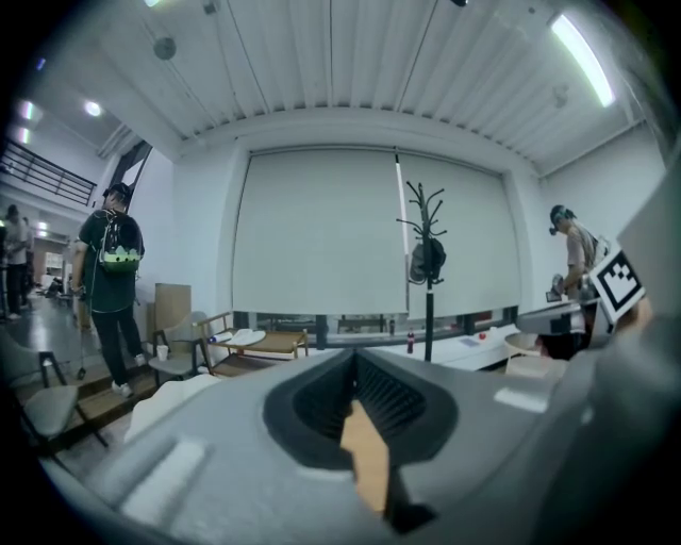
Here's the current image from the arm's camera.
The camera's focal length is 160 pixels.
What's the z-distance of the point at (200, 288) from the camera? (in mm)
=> approx. 1145 mm
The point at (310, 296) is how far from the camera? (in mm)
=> approx. 1370 mm
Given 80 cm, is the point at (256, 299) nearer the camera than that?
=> no
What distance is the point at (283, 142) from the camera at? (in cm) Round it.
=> approx. 140 cm
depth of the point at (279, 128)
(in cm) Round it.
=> approx. 125 cm
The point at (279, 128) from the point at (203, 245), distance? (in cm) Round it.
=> approx. 136 cm
